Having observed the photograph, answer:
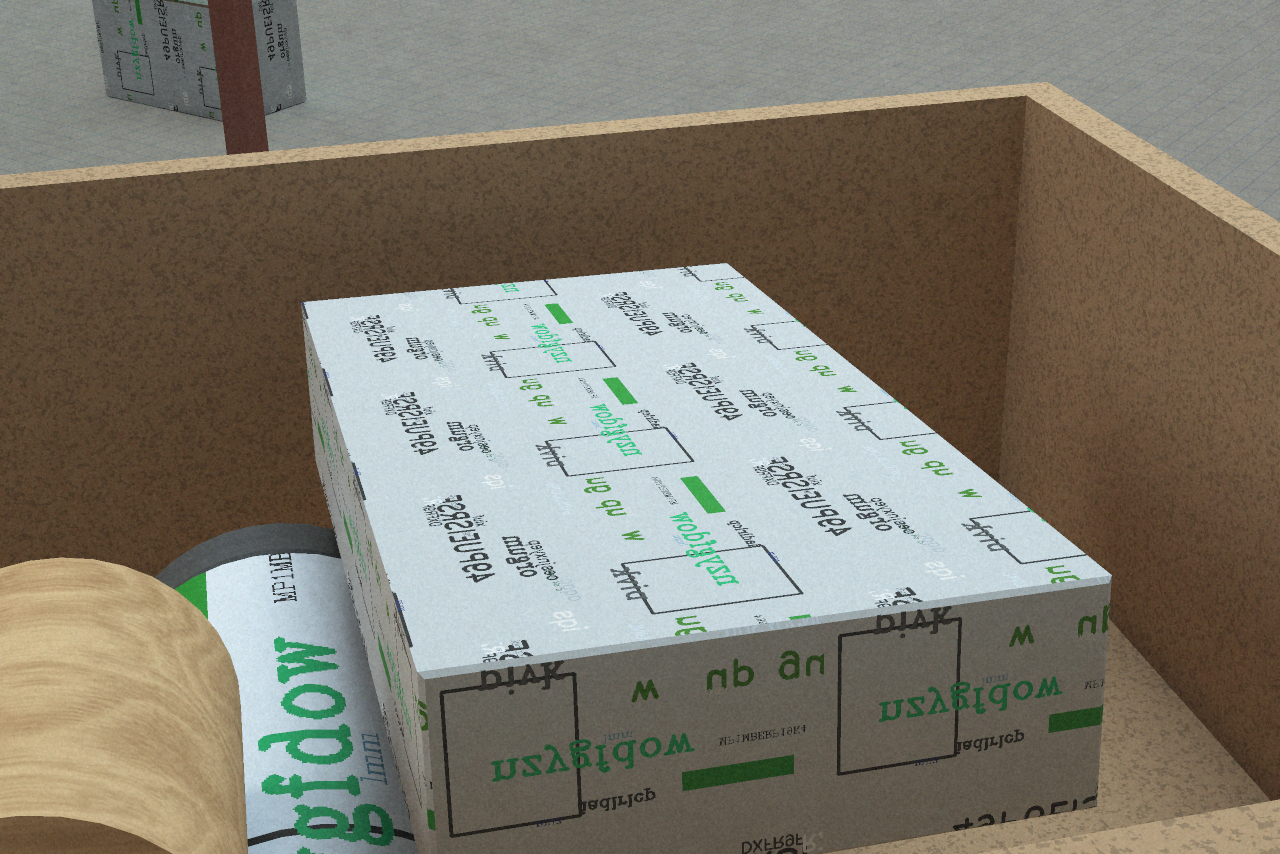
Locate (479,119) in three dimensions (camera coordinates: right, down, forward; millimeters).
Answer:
(-316, -605, 3600)

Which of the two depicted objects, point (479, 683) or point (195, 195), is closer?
point (479, 683)

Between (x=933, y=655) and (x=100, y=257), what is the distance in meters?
0.259

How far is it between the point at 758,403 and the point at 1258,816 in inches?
5.58

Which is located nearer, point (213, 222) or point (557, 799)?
point (557, 799)

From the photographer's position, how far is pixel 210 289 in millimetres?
446

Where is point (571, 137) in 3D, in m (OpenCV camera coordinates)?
(-0.017, -0.071, 0.451)

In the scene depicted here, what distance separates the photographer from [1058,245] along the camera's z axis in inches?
18.42

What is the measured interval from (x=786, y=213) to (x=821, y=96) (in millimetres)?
3295

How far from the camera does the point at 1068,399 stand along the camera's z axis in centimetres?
47.3

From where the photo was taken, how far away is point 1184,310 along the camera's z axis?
0.409 m

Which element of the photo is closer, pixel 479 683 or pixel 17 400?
pixel 479 683

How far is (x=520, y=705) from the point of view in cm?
24.1

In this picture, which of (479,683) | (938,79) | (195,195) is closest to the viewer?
(479,683)

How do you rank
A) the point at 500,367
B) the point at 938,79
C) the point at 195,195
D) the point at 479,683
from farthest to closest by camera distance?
the point at 938,79, the point at 195,195, the point at 500,367, the point at 479,683

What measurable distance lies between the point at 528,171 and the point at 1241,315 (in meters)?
0.173

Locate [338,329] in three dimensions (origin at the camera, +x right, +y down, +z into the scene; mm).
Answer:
(-64, -21, 386)

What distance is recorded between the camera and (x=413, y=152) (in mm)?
444

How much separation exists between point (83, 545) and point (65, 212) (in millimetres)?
89

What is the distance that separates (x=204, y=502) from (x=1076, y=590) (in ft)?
0.899

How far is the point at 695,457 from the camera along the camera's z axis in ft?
1.010

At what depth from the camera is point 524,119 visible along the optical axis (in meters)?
3.593

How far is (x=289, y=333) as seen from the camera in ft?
1.496
